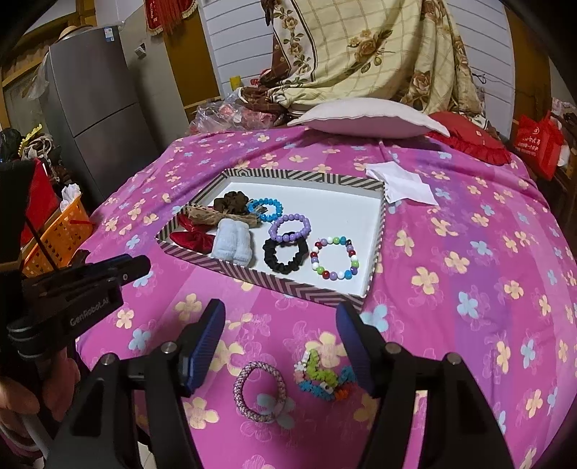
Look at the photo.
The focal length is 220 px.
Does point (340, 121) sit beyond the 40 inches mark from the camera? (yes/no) no
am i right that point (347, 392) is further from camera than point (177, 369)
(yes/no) yes
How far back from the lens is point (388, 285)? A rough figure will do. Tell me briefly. Point (388, 285) has a depth from the camera of 9 inches.
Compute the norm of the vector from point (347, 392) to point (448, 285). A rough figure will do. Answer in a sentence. The vector from point (347, 392) to point (448, 285) has a length of 7 inches.
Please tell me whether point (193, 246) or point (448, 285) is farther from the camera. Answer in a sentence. In terms of distance to the camera, between point (193, 246) and point (448, 285) the larger belongs to point (193, 246).
